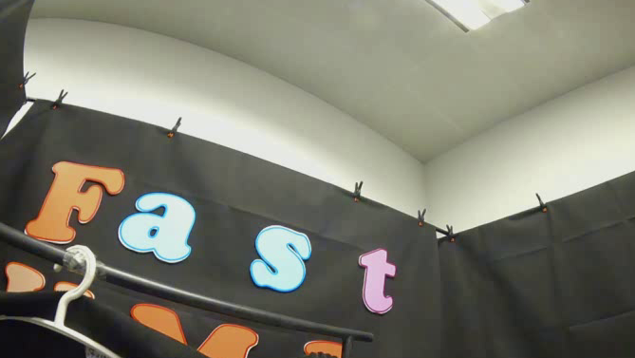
Quick one: depth of the spot at (417,58)?
=> 2173 millimeters
Is the spot at (106,141) set back farther from the camera than the spot at (196,119)? Reply YES or NO.
=> NO
Please estimate how far the spot at (417,58) lies from the spot at (523,234).
=> 1696 millimeters
camera to the spot at (523,234) distance pls
=> 1199 millimeters
